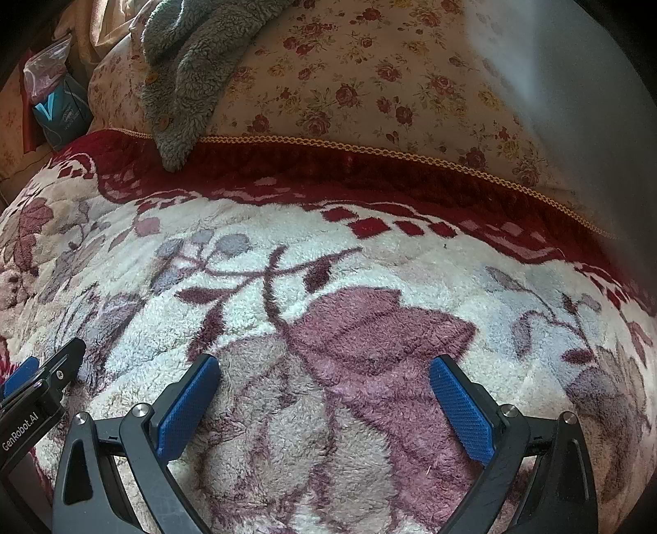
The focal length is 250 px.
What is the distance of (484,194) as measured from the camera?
8.76 inches

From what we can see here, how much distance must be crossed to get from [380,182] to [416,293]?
156mm

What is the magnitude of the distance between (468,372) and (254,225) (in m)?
0.17

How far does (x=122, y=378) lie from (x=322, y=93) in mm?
324

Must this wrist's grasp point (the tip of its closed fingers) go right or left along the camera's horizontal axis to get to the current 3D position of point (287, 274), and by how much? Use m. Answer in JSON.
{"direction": "left", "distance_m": 0.023}

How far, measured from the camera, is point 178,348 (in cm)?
11.2

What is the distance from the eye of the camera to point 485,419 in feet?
0.20

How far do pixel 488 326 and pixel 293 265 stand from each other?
0.12m

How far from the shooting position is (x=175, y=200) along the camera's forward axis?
25.3 centimetres

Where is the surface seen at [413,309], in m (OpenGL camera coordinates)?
(0.047, -0.015, -0.127)

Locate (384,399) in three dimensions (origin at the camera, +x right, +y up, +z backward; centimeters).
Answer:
(2.5, -5.0, -9.6)

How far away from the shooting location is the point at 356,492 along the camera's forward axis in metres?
0.07

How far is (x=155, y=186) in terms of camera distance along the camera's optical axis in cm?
29.5

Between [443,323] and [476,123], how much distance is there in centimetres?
24.2

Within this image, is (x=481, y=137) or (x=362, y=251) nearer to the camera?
(x=362, y=251)

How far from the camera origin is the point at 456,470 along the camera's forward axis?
0.07 meters

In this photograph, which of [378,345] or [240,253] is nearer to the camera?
[378,345]

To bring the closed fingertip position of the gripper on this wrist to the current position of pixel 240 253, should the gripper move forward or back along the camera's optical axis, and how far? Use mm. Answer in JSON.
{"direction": "forward", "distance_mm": 34}

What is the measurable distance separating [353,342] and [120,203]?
39.8 cm

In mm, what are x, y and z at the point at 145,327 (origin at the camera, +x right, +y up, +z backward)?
(-106, -27, -119)

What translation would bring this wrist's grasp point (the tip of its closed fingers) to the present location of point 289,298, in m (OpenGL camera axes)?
(-0.020, 0.027, -0.005)

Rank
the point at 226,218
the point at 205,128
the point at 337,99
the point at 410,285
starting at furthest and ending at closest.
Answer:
the point at 205,128 → the point at 337,99 → the point at 226,218 → the point at 410,285

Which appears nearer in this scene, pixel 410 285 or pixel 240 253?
pixel 410 285

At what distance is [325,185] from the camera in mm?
253

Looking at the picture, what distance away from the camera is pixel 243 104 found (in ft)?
0.85

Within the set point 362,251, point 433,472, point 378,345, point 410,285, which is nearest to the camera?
point 433,472

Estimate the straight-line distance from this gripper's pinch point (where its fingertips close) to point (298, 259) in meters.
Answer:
0.06
